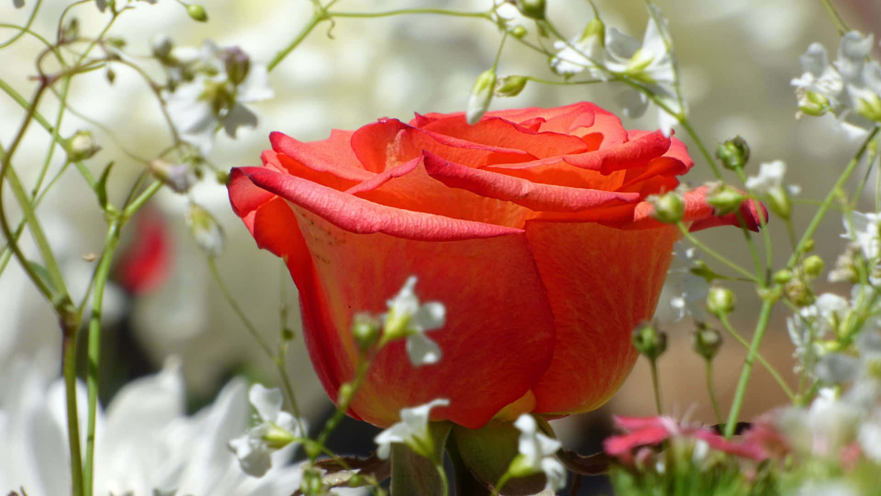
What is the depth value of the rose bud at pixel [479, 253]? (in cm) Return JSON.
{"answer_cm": 16}
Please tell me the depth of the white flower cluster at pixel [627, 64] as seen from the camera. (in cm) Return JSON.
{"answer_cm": 15}
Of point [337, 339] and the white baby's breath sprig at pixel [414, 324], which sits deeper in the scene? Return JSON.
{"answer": "point [337, 339]"}
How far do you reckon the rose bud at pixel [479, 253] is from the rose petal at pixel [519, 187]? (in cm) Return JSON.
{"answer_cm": 1}
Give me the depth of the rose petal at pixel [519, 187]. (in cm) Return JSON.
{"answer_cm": 15}
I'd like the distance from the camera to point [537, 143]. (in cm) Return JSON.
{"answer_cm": 17}
